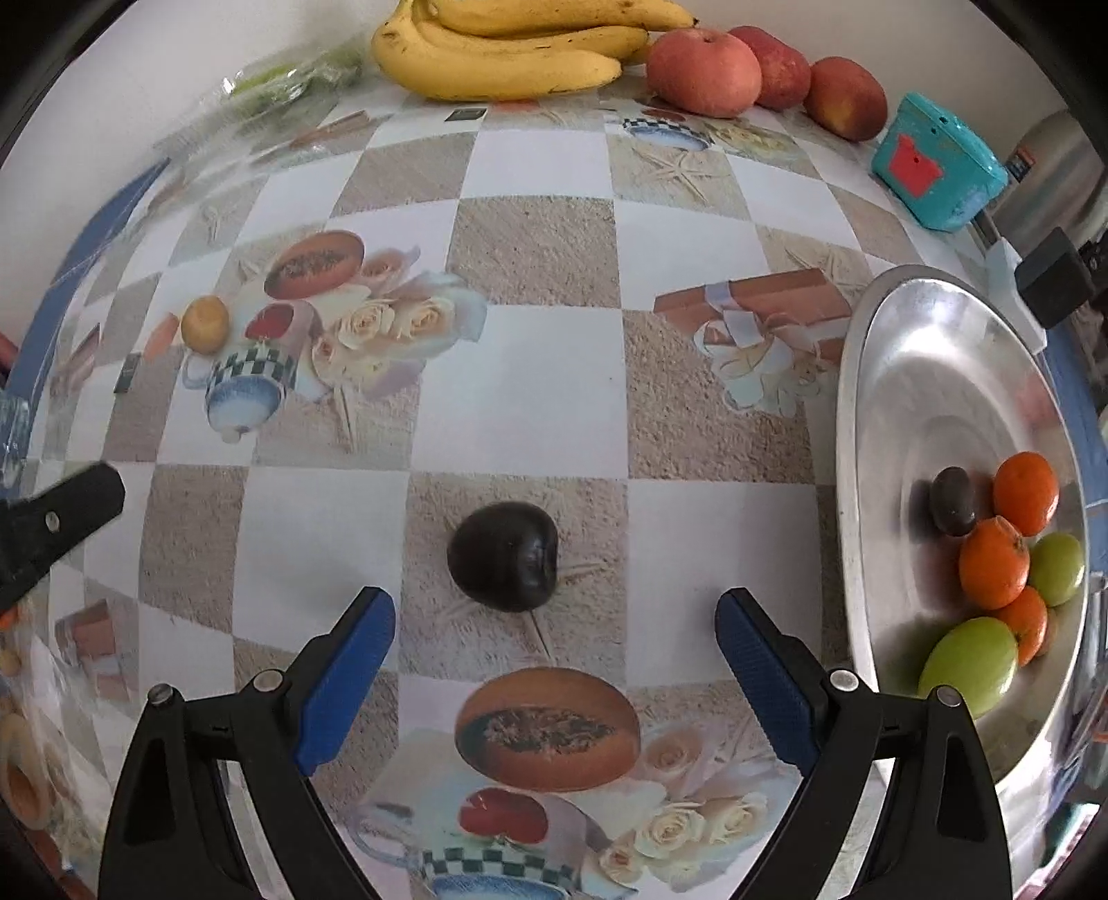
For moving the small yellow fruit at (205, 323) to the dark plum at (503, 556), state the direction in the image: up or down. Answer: down
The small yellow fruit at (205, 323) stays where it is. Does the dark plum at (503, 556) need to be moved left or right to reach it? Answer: left
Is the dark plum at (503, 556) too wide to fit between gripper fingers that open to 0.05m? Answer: no
